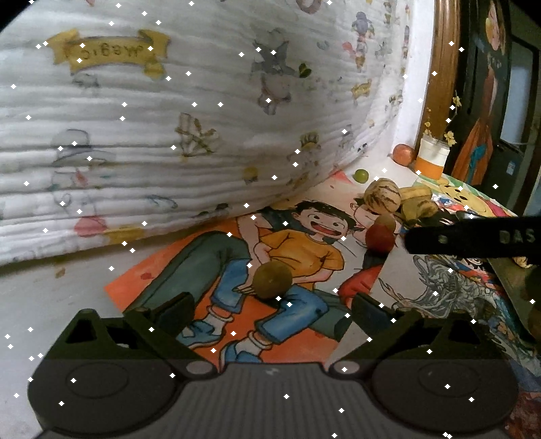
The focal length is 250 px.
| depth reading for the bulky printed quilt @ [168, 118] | 5.2 inches |
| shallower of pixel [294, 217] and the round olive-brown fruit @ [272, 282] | The round olive-brown fruit @ [272, 282] |
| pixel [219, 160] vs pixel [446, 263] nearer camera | Pixel [219, 160] |
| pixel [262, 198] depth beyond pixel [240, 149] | 2.3 inches |
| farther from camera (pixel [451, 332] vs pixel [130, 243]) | Pixel [130, 243] |
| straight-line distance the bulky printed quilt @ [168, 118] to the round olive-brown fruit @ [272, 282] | 5.0 inches |
